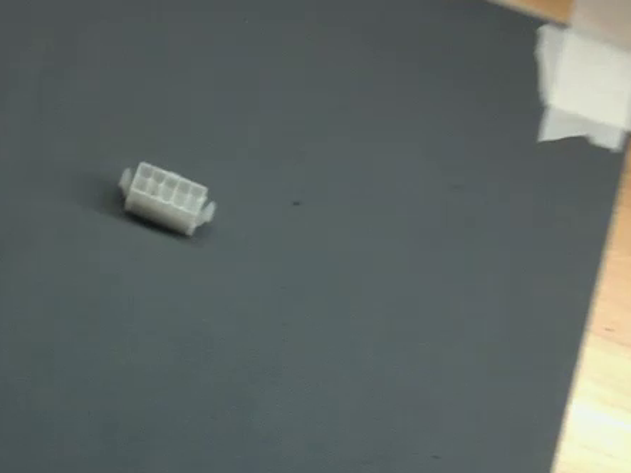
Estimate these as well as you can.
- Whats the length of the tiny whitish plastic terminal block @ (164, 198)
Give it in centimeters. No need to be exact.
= 3
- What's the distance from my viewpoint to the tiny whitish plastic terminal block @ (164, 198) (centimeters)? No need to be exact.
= 27
